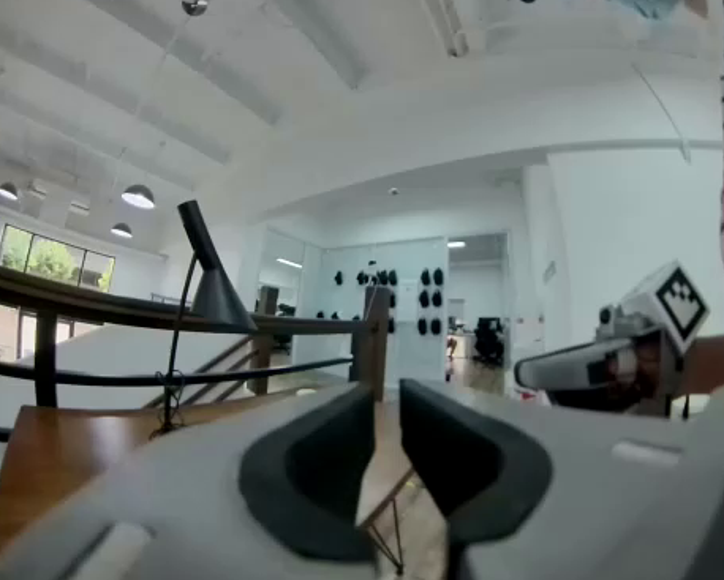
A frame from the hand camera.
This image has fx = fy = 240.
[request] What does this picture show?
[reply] A wide-angle view past a gripper's dark fingers shows a bright white room with a railing, a black lamp on a wooden surface, hanging lights and a glass wall with dark objects on it.
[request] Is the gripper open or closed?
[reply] The gripper is slightly open, with a narrow gap between its fingers.
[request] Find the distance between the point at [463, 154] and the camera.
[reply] 1.66 metres.
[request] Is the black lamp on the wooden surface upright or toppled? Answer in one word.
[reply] Upright
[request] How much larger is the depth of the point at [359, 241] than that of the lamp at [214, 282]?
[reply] 4.09 metres.
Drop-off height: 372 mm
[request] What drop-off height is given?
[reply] The drop-off height given is 372 mm.
